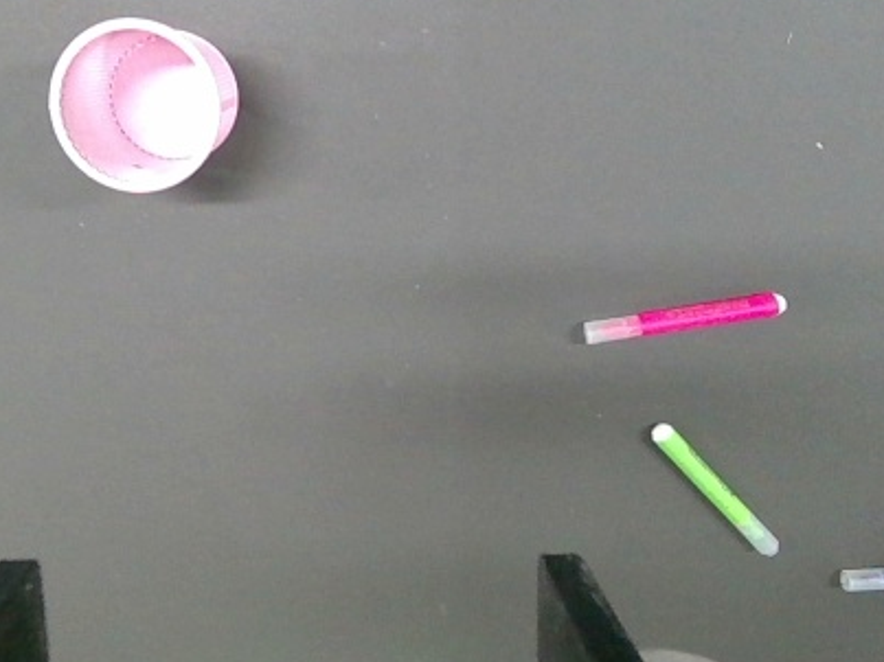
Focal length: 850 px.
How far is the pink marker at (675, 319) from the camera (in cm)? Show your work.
Physical size ≈ 13.3 cm
Opposite edges: (583, 334), (783, 302)
Apparent size = √((783 - 583)² + (334 - 302)²) = 203 px
Distance from the camera = focal length · physical size / apparent size = 850 · 13.3 / 203 = 55.7 cm
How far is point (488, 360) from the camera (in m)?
0.585
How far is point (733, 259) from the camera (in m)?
0.563
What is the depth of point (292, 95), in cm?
53.8
